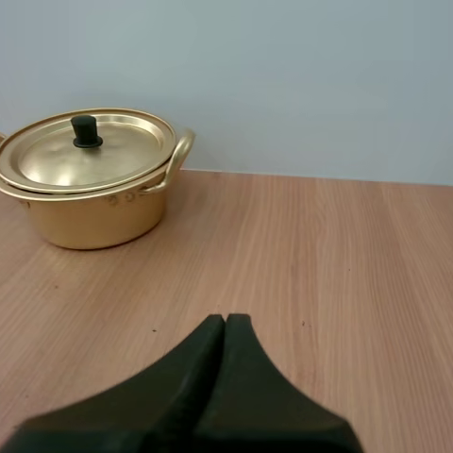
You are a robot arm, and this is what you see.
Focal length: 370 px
Operator: How far does the black knob seen at [83, 123] extend at its longest?
Robot: 0.030 m.
Operator: Find the distance between the pot seen at [90, 183] and the camera.
Robot: 0.312 m.
Operator: Determine the distance from the black knob seen at [83, 123] to the pot seen at [90, 183].
Robot: 0.072 m.
